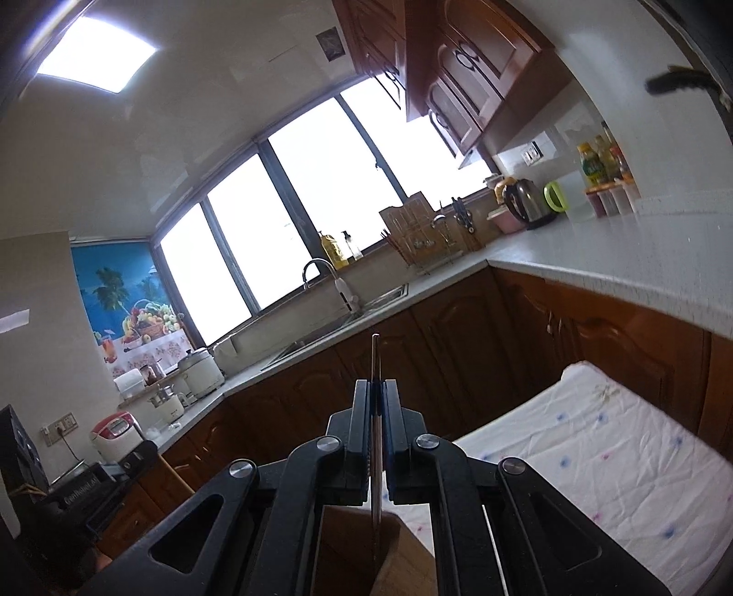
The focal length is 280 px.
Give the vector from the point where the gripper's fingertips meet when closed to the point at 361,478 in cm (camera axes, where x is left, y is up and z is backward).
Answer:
(0.4, -0.8, 6.2)

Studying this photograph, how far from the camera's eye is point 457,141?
1.172 m

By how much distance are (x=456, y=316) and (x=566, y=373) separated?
0.743m

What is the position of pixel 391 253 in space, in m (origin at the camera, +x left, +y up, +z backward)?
(-0.108, 0.355, -1.604)

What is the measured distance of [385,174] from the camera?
1.681 metres

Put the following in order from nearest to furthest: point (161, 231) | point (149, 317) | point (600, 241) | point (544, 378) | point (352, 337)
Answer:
point (600, 241) < point (544, 378) < point (352, 337) < point (149, 317) < point (161, 231)

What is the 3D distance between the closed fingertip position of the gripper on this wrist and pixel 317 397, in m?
1.184

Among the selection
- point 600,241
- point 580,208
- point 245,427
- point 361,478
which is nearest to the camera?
point 361,478

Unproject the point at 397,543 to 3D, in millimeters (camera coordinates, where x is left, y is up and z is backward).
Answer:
(-14, -127, -119)

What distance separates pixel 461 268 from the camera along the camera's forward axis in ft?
3.549

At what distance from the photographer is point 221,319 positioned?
203.4 centimetres

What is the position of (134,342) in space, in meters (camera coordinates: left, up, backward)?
(1.672, -0.195, -1.454)

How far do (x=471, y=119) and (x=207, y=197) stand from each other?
1965mm

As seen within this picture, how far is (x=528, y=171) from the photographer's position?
1241mm

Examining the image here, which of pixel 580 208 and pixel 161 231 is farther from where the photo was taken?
pixel 161 231

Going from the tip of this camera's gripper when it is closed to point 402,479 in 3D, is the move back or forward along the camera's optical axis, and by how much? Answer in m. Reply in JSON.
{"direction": "back", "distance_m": 0.064}

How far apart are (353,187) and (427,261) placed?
757 millimetres

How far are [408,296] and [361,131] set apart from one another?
128.9 centimetres

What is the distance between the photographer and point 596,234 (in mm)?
498

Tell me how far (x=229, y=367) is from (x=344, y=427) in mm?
2069

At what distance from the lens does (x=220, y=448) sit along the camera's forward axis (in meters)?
1.108

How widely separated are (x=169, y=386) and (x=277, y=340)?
2.662 feet

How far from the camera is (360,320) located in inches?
46.33

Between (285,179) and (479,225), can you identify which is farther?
(285,179)

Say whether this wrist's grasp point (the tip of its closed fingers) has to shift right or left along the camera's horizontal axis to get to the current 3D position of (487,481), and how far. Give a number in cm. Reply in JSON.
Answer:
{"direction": "right", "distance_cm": 3.0}

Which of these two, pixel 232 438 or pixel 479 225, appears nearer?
pixel 232 438

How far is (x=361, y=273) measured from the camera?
1647 millimetres
